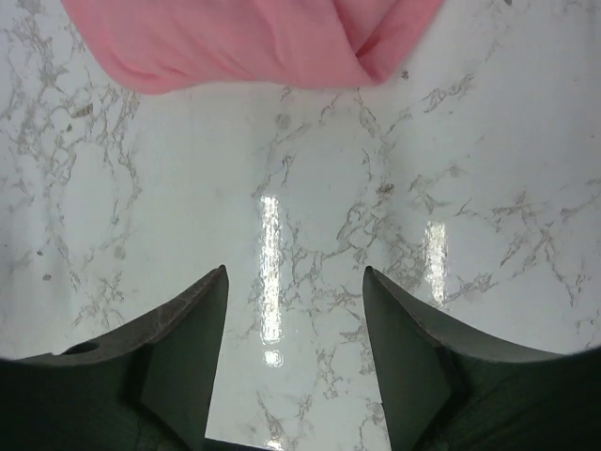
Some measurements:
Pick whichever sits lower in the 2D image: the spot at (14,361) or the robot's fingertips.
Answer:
the spot at (14,361)
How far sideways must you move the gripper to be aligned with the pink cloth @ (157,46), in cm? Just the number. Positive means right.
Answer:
-11
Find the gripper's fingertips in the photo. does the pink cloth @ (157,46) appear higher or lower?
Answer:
higher
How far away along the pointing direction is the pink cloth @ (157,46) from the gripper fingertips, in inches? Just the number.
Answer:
8
